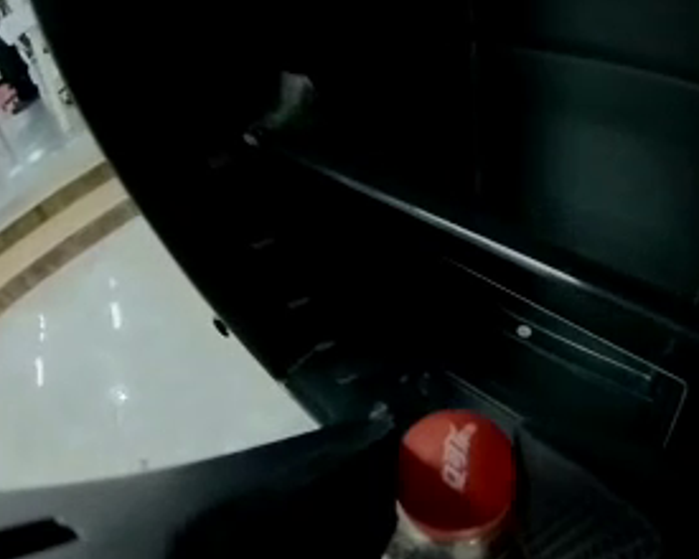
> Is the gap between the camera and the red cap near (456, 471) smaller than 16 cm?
yes
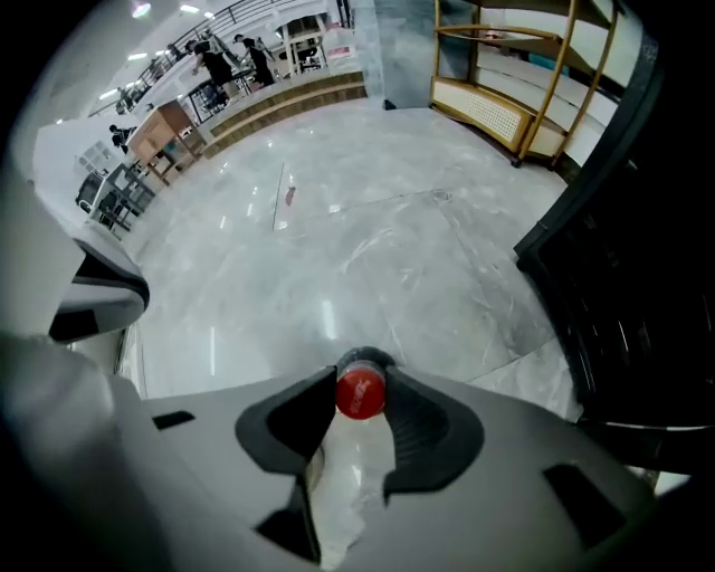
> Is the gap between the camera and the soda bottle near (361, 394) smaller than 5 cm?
no
